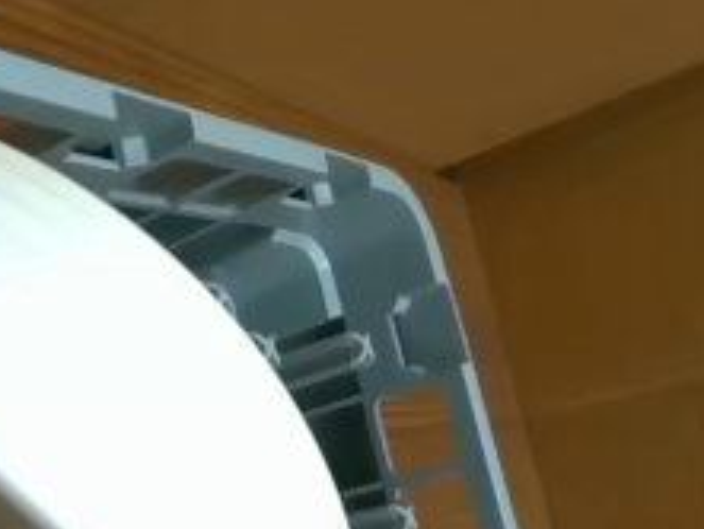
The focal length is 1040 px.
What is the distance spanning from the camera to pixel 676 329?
24.79 inches

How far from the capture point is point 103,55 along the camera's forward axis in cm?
41.5

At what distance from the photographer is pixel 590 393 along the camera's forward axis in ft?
2.137

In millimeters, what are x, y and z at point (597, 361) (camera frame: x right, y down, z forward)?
(155, 61, 652)

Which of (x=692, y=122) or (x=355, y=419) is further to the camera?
(x=692, y=122)

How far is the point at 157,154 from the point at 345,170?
0.086 metres

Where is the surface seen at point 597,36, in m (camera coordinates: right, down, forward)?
(0.126, -0.116, 0.527)

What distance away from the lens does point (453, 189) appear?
695mm

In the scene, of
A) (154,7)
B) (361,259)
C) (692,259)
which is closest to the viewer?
(361,259)

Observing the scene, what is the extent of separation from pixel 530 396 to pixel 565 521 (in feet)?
0.265

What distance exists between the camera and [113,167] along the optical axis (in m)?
0.264

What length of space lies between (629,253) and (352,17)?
11.01 inches

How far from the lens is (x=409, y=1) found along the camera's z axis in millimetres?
453

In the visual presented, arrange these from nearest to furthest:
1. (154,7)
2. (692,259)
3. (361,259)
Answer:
(361,259)
(154,7)
(692,259)

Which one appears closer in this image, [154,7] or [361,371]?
[361,371]

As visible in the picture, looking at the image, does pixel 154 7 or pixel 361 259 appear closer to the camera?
pixel 361 259

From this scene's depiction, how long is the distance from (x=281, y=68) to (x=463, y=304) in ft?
0.730

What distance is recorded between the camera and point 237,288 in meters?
0.368

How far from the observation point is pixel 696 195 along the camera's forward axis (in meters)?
0.633

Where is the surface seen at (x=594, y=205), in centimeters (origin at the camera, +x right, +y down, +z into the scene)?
(15.6, -3.8, 66.4)

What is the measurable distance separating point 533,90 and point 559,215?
12.1 cm

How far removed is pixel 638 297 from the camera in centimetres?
64.4

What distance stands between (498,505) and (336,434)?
0.206 ft
